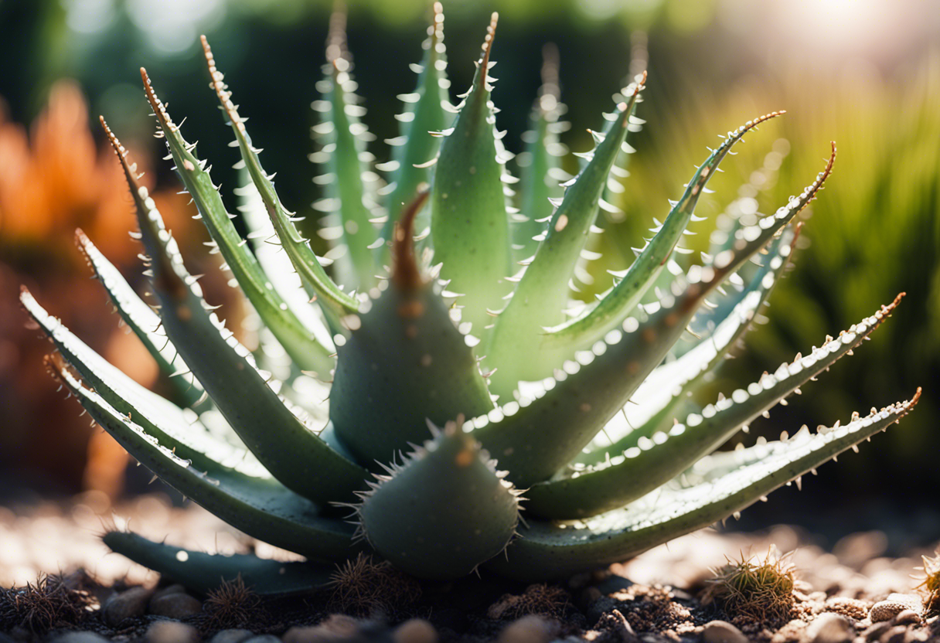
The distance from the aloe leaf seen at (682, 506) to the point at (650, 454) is 3.2 cm.
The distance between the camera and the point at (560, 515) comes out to 42.9 cm.
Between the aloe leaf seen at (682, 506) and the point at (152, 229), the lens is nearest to the point at (152, 229).
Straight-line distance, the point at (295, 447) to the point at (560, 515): 12.6 cm.
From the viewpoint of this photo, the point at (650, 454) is 40.2 cm away.
